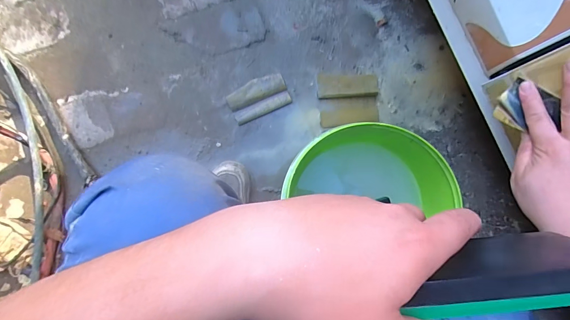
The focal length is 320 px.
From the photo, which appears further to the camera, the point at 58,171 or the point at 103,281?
the point at 58,171

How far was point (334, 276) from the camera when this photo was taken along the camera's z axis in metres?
0.154

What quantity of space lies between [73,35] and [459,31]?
2.557 ft

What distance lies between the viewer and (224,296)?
0.478 feet

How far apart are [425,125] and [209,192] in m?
0.655

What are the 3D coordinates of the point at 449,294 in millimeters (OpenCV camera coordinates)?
(93, 76, 183)

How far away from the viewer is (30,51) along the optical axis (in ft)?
2.327

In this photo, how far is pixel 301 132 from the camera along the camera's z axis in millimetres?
747

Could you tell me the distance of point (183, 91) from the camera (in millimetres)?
730

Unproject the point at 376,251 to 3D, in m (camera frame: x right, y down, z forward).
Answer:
(0.047, 0.047, 0.166)

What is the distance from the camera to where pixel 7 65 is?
67.2cm

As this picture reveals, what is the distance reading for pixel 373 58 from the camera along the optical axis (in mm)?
759

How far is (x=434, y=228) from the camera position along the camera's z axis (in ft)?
0.612

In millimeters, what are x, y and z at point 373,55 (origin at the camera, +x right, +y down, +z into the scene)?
(208, -247, 760)

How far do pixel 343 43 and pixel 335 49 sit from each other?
0.074 ft

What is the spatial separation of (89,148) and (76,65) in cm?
19.1

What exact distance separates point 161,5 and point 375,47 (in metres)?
0.501

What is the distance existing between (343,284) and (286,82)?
63.9 cm

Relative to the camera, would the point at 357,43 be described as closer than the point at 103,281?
No

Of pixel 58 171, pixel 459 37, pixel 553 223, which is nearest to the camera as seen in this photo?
pixel 553 223

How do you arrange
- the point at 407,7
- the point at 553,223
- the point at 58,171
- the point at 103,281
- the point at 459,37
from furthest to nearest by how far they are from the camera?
the point at 407,7
the point at 58,171
the point at 459,37
the point at 553,223
the point at 103,281

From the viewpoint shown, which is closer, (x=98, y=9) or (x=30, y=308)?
(x=30, y=308)

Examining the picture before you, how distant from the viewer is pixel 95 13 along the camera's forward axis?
2.387 feet
